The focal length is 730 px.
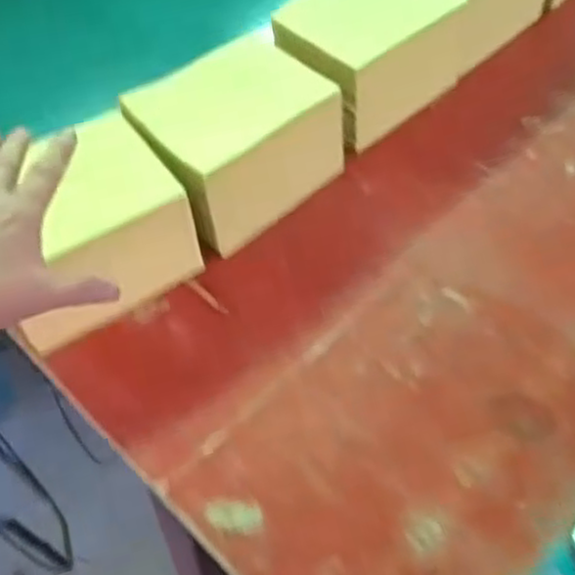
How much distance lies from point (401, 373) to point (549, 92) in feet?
1.233

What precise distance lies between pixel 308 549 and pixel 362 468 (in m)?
0.070

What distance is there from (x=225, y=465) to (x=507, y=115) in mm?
466

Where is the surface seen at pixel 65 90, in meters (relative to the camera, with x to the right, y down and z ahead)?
(-0.255, -0.226, 0.805)

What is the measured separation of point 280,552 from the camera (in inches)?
19.92

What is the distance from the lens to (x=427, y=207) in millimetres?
689

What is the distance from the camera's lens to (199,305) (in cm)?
62.7

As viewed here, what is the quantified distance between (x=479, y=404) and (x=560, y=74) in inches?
16.22

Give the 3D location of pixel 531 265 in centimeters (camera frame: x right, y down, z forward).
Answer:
(20.9, -2.1, 65.6)

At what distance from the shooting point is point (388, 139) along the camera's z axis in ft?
2.440

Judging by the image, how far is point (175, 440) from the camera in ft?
1.813

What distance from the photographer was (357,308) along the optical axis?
24.50 inches

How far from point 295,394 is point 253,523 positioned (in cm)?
10.5

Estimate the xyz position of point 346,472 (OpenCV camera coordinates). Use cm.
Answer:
(4.1, 13.2, 54.1)

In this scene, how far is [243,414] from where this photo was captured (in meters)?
0.567

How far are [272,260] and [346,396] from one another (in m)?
0.142

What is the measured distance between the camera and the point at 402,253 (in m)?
0.656

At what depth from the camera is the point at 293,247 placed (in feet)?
2.147
